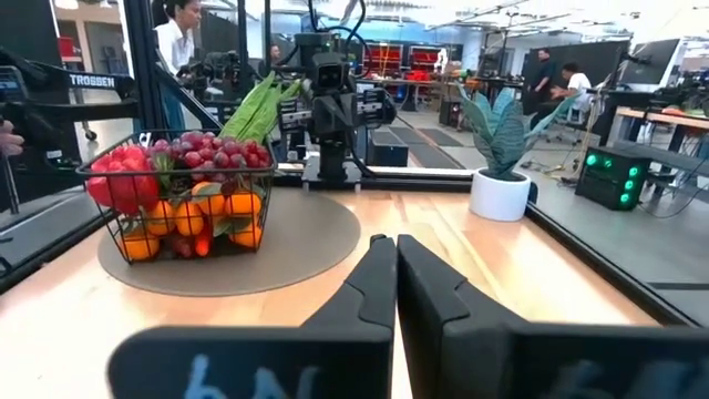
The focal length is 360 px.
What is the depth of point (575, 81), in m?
3.937
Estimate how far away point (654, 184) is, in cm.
352.8
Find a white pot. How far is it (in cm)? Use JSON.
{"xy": [499, 195], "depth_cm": 62.2}
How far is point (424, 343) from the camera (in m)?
0.072
